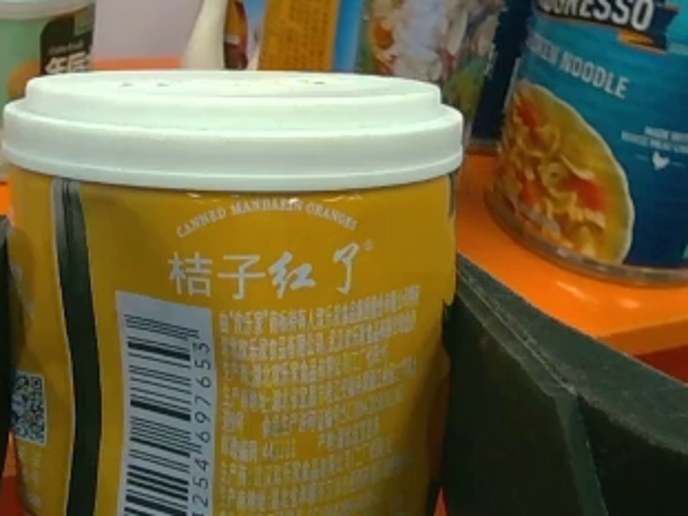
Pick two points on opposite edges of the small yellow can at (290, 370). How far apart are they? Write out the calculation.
Actual span: about 5.7 cm
Opposite edges: (16, 370), (445, 370)
Span in pixels = 445 - 16 = 429 px
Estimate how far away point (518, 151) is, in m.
0.300
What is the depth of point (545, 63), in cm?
28.3
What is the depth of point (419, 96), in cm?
11.1
